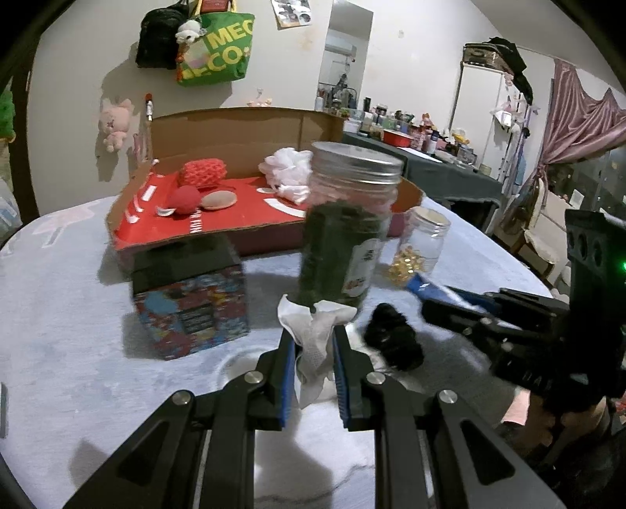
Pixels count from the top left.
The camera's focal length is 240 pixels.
Distance of the spot at pixel (x=334, y=441) from the lens in cm? -> roughly 11.4 cm
How far off is the spot at pixel (x=441, y=114) from whoever took this picture in cm? -> roughly 149.5 cm
Roughly how much farther back than the spot at pixel (x=243, y=178) is the spot at pixel (x=395, y=89) in cm? -> roughly 81.2 cm
Is the spot at pixel (x=191, y=325) further away from the camera than the spot at pixel (x=397, y=99)? -> no
is the spot at pixel (x=338, y=92) further away than 260 cm from cam -> no
Give me the direct distance from the spot at pixel (x=441, y=114) to the spot at pixel (x=243, y=178). Measure in cm. -> roughly 199.5 cm
